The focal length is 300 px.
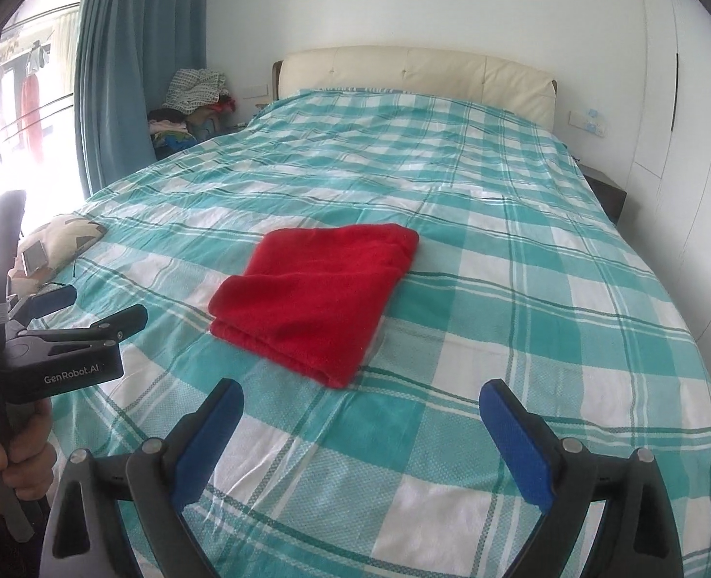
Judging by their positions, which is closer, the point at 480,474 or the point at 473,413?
the point at 480,474

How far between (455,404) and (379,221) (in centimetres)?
34.0

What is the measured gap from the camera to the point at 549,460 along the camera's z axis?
0.059 m

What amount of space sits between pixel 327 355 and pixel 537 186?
82.5 cm

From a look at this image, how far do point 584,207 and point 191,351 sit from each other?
97.4 centimetres

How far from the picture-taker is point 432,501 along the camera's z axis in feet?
0.590

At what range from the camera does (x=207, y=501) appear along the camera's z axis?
17.3 centimetres

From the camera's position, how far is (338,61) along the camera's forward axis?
4.557 feet

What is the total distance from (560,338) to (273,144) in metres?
1.192

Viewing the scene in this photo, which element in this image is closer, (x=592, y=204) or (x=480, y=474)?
(x=480, y=474)

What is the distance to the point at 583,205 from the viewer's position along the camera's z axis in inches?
26.42

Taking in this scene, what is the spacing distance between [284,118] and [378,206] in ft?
4.000

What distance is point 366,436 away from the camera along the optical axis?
0.230 metres

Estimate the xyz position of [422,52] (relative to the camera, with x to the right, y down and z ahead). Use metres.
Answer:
(0.357, -1.298, 1.231)

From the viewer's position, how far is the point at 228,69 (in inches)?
68.91

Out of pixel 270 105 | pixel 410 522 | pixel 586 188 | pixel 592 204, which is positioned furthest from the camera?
pixel 270 105

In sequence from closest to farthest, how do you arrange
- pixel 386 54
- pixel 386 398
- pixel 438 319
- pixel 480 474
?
1. pixel 480 474
2. pixel 386 398
3. pixel 438 319
4. pixel 386 54

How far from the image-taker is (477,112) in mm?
1183

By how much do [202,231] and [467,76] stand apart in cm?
151.0

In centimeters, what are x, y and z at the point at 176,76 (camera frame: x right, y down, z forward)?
(-140.9, -168.7, 158.9)

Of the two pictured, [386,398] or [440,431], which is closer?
[440,431]

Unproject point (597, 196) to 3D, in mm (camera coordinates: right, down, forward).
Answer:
(1259, -495, 1129)

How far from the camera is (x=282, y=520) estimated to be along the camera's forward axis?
0.547 feet
